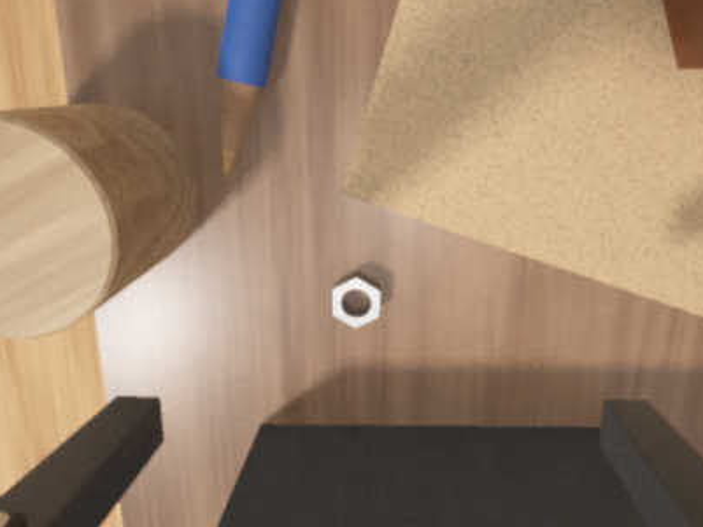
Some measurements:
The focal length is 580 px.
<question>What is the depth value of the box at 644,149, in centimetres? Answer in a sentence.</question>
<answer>The distance between the lens and the box at 644,149 is 15.9 centimetres.</answer>
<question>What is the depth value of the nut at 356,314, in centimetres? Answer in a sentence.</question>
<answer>The distance between the lens and the nut at 356,314 is 20.6 centimetres.</answer>
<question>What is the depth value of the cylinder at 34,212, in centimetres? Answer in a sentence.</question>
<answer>The distance between the lens and the cylinder at 34,212 is 14.8 centimetres.</answer>
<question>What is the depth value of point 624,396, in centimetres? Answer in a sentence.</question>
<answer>The distance between the lens and point 624,396 is 21.2 centimetres.</answer>
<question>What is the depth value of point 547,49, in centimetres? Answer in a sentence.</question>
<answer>The distance between the lens and point 547,49 is 15.4 centimetres.</answer>
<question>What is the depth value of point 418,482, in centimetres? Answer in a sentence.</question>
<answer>The distance between the lens and point 418,482 is 19.1 centimetres.</answer>
